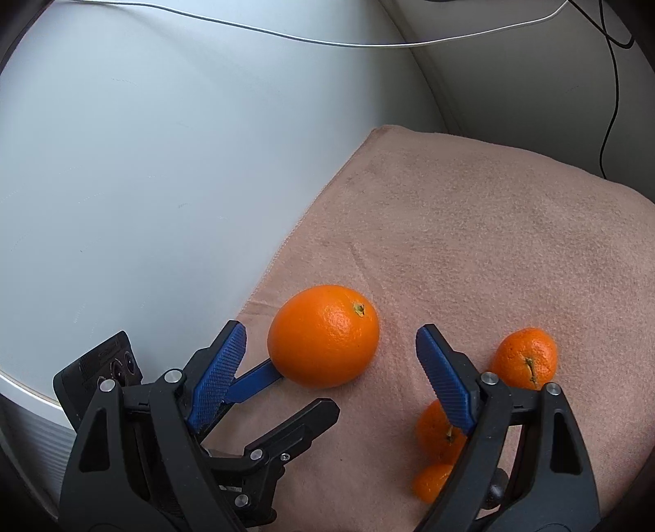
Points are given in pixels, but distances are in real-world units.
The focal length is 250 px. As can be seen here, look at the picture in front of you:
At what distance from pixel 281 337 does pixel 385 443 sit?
95mm

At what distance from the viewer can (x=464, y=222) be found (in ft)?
0.520

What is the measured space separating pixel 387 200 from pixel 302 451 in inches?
7.65

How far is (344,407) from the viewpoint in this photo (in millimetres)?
151

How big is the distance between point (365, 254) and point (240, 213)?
0.115 meters

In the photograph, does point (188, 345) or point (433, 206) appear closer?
point (433, 206)

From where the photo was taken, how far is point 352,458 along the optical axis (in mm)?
127

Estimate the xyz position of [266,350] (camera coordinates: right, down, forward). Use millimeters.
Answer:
(-56, 84, 212)

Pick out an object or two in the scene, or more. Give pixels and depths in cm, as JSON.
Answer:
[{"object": "white wall", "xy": [143, 164], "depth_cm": 14.3}, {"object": "orange", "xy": [323, 336], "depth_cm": 12.8}]

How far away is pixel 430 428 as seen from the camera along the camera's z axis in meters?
0.095

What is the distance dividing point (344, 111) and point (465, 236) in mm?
179

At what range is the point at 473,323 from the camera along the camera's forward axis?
12.9 centimetres

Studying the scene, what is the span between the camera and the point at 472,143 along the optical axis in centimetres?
18.0

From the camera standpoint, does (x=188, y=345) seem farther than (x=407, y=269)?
Yes

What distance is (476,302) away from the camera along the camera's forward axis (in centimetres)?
13.3

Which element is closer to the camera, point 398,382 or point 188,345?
point 398,382

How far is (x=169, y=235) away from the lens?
17.8 cm

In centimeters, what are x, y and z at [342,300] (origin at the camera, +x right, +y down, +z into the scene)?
(0.7, 2.3, 13.7)
